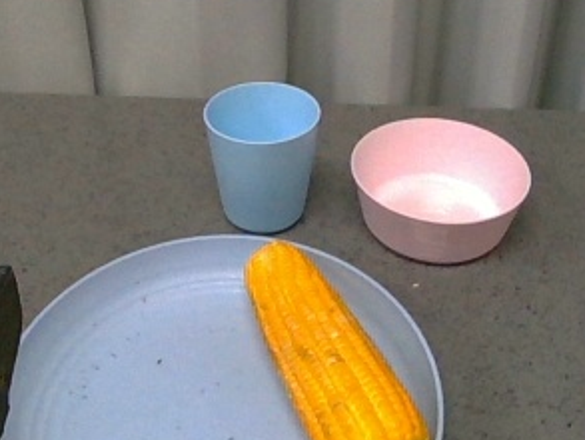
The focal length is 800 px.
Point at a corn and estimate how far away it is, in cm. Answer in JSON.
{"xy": [368, 429], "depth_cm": 35.7}
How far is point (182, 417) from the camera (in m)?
0.41
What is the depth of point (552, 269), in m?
0.51
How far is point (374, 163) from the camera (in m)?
0.57
